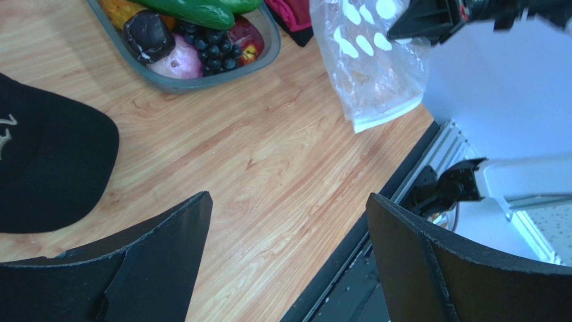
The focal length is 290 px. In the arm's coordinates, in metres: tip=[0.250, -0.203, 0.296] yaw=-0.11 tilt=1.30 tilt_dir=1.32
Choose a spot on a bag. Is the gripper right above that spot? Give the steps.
Bag: pixel (350, 28)
Where the gripper would land: (193, 250)
Offset right in the image: about 0.116 m
Offset up in the image: about 0.249 m
Image right, in the arm's axes = (cos(yaw), sin(yaw)) = (cos(-0.11), sin(-0.11)) = (0.994, -0.110)
Image up, in the arm's axes = (-sin(yaw), cos(yaw)) = (0.110, 0.994)
Move = offset right * image right + offset up * image up = 0.116 * (0.994, -0.110) + 0.249 * (0.110, 0.994) = (0.143, 0.235) m
Target = tip + move = (0.250, -0.203) + (0.143, 0.235) = (0.393, 0.032) m
Length of the move = sqrt(0.143^2 + 0.235^2) = 0.275 m
Lined up (within 0.02 m)? 0.275 >= 0.02, so no
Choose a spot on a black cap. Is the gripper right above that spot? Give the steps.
Black cap: pixel (58, 134)
Where the gripper would land: (193, 250)
Offset right in the image: about -0.173 m
Offset up in the image: about 0.114 m
Image right, in the arm's axes = (cos(yaw), sin(yaw)) = (cos(-0.11), sin(-0.11)) = (0.994, -0.110)
Image up, in the arm's axes = (-sin(yaw), cos(yaw)) = (0.110, 0.994)
Move = offset right * image right + offset up * image up = -0.173 * (0.994, -0.110) + 0.114 * (0.110, 0.994) = (-0.159, 0.132) m
Target = tip + move = (0.250, -0.203) + (-0.159, 0.132) = (0.091, -0.071) m
Length of the move = sqrt((-0.159)^2 + 0.132^2) = 0.207 m
Lined up (within 0.02 m)? 0.207 >= 0.02, so no
